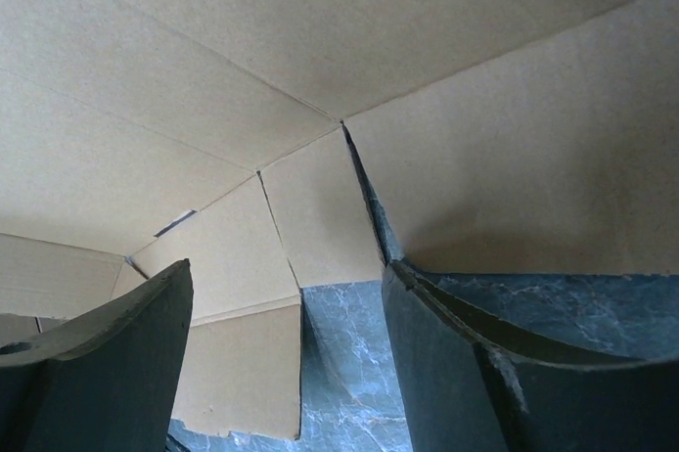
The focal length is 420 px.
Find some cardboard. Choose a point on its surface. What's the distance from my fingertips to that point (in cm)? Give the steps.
Where the fingertips would meet: at (286, 269), depth ~ 15.0 cm
Cardboard: at (312, 185), depth ~ 17.3 cm
Ahead = object depth - fingertip depth = 17.3 - 15.0 = 2.3 cm
Right of the fingertips ~ 1.0 cm
Down from the fingertips ~ -3.2 cm
Total distance = sqrt(ahead**2 + right**2 + down**2) = sqrt(2.3**2 + 1.0**2 + (-3.2)**2) = 4.1 cm
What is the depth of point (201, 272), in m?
0.265
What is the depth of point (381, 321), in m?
0.163
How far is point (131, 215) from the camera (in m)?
0.258
